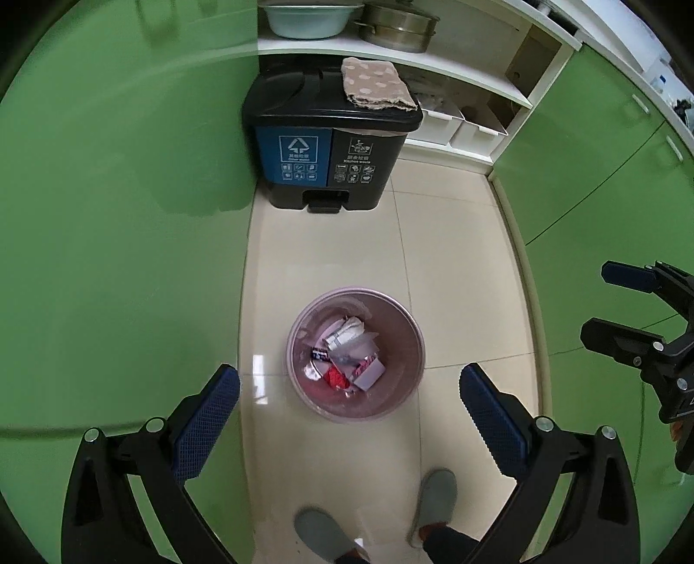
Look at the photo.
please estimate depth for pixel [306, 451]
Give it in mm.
Around 576 millimetres.
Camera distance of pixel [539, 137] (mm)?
Around 622 millimetres.
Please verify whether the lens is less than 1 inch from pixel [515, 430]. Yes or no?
No.
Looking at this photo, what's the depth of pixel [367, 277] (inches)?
Around 29.6 inches.
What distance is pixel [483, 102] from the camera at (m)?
Around 0.812 metres.
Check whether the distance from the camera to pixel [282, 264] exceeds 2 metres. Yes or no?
No.
